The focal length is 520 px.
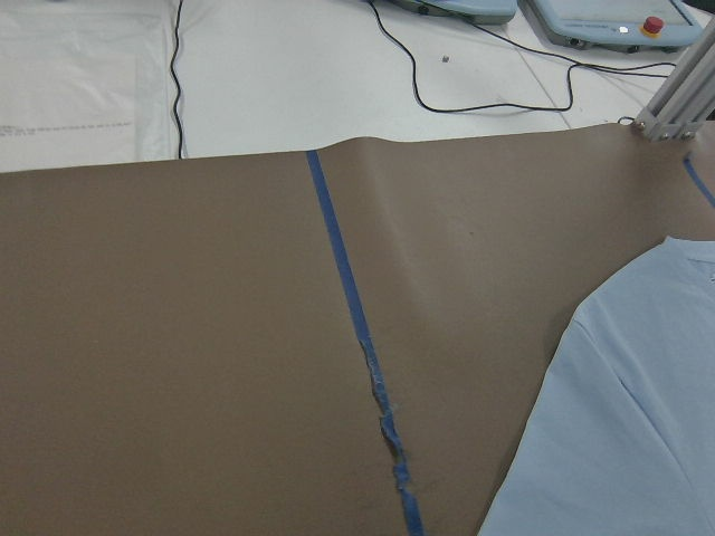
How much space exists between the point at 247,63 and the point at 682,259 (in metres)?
0.570

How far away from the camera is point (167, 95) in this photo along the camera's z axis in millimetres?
641

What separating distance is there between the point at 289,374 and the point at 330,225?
5.38 inches

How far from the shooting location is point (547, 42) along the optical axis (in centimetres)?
85.5

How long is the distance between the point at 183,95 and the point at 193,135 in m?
0.074

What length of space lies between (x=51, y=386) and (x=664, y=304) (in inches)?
18.69

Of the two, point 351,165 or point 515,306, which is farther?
point 351,165

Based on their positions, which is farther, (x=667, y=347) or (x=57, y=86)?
(x=57, y=86)

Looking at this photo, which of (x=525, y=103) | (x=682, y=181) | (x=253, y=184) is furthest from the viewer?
(x=525, y=103)

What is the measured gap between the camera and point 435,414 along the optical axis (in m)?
0.360

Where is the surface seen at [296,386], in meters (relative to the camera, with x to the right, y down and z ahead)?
(-0.042, 0.079, 0.355)

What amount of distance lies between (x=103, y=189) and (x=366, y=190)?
0.717ft

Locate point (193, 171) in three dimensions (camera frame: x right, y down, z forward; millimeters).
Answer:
(-141, -85, 445)

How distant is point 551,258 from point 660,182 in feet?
0.601

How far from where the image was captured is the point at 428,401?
1.196 ft

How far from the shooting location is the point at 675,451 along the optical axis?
37.2 centimetres

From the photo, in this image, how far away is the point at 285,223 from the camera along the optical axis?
16.93 inches

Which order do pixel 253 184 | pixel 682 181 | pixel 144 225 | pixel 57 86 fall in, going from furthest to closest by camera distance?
pixel 57 86
pixel 682 181
pixel 253 184
pixel 144 225

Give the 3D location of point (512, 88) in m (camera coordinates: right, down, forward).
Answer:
(0.228, -0.270, 0.770)

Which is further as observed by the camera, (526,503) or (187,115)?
(187,115)

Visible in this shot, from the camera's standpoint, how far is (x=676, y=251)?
0.483m

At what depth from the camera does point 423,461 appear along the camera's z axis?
1.118 ft

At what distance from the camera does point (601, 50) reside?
869mm
